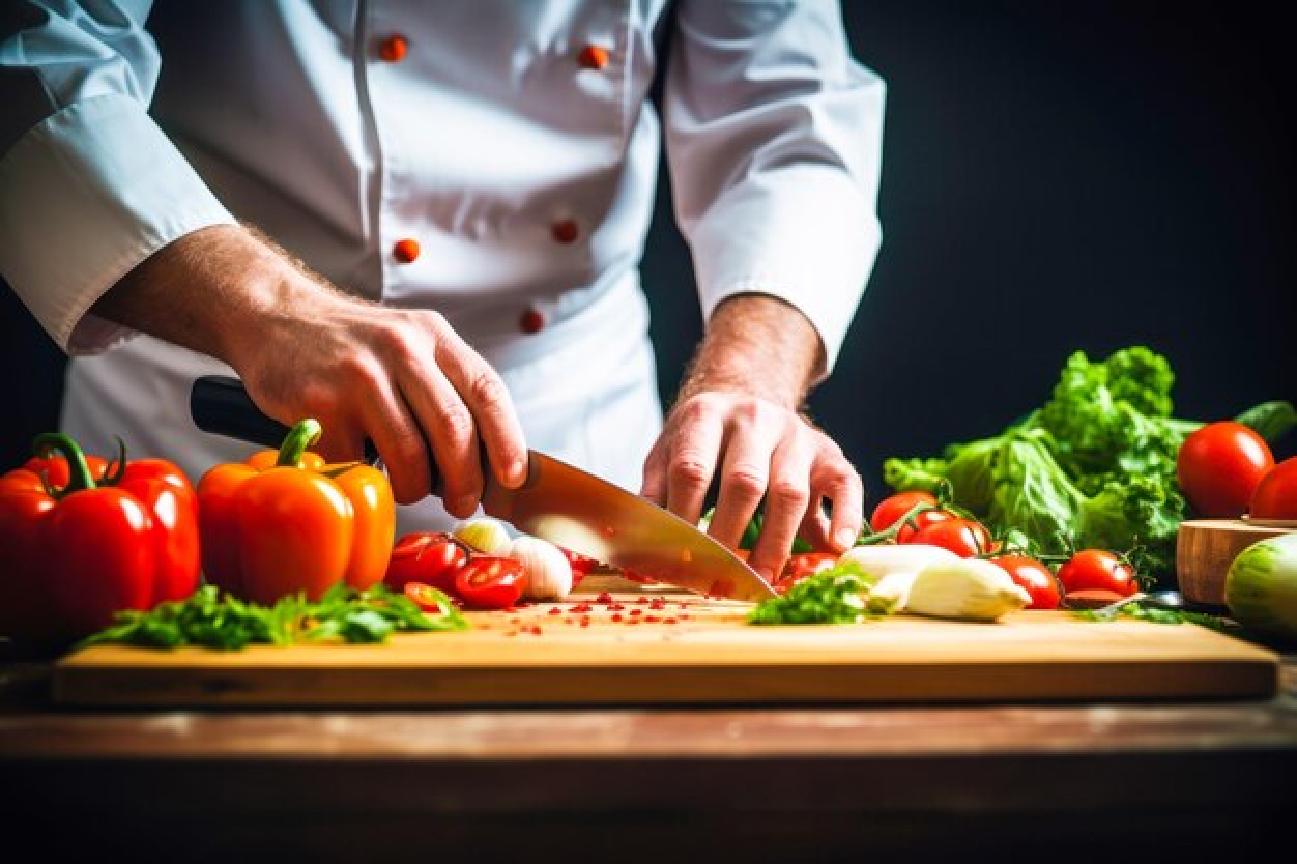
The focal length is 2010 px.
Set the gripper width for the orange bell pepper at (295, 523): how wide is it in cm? Looks like 8.7 cm.
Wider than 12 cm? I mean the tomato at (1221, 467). no
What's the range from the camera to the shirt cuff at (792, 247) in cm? Somewhere near 120.7 cm.
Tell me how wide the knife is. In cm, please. The knife: about 3.6 cm.
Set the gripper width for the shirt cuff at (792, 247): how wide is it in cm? Looks like 11.0 cm.
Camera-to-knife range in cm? That's 99.3 cm.
